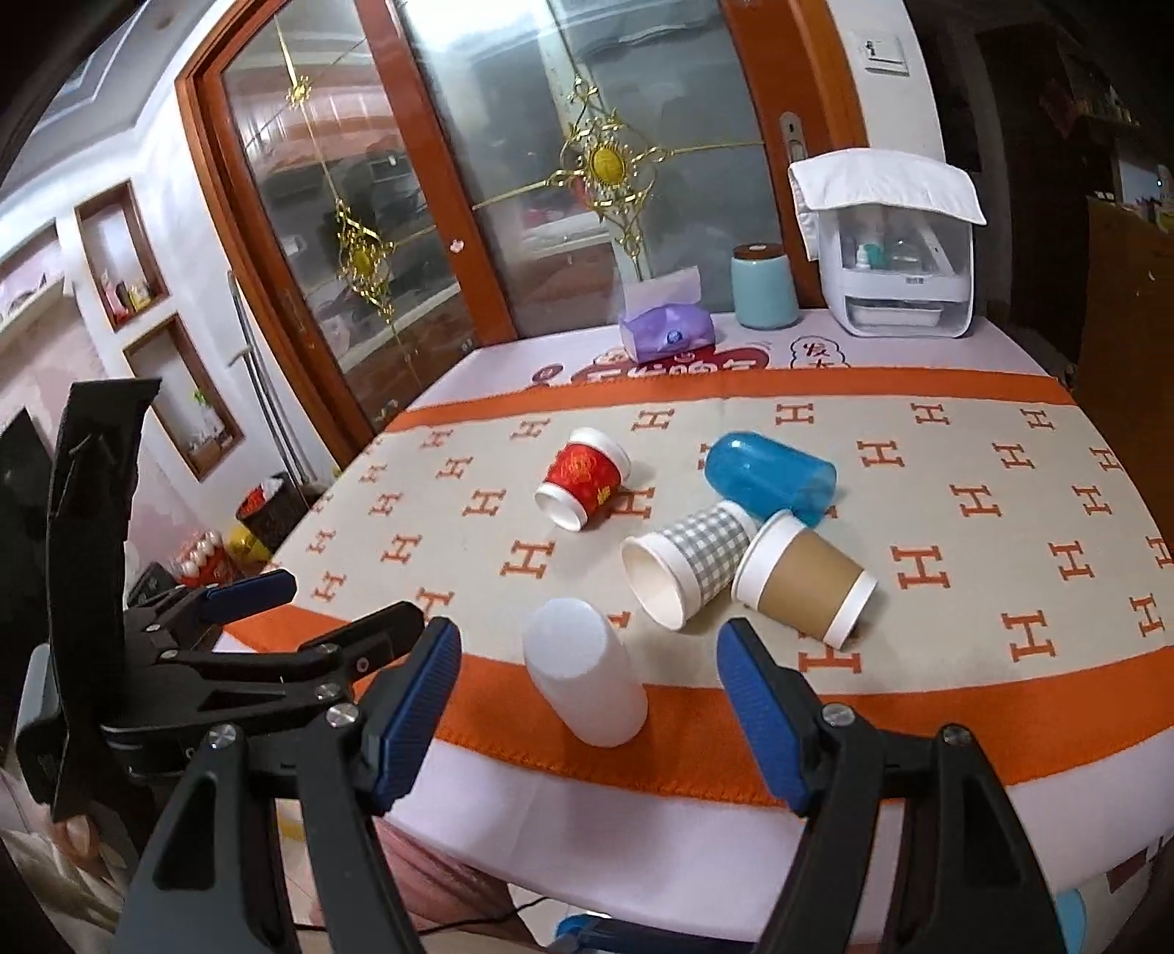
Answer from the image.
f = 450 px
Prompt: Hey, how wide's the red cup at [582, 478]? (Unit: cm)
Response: Somewhere near 6.4 centimeters.

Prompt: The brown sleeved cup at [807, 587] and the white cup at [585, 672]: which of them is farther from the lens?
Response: The brown sleeved cup sits farther back.

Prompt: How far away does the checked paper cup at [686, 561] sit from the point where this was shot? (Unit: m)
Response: 0.282 meters from the camera.

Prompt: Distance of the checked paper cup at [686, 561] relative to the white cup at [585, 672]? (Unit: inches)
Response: roughly 4.2 inches

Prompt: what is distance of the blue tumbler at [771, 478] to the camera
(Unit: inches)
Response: Somewhere near 13.0 inches.

